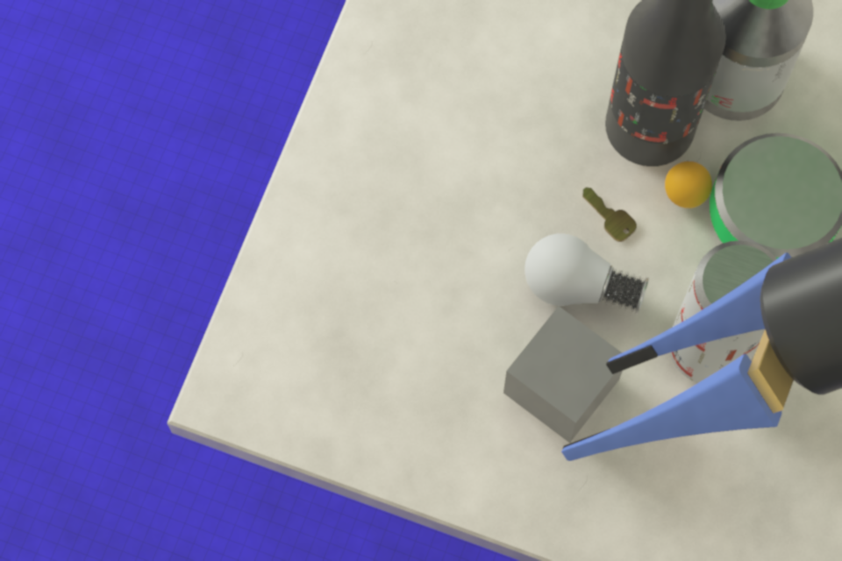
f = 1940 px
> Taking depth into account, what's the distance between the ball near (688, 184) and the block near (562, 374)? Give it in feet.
around 0.5 feet
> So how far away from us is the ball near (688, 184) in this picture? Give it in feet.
around 4.1 feet
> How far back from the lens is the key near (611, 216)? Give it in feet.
around 4.1 feet
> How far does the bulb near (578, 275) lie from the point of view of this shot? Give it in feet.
around 4.0 feet
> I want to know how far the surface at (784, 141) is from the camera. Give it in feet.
around 4.1 feet
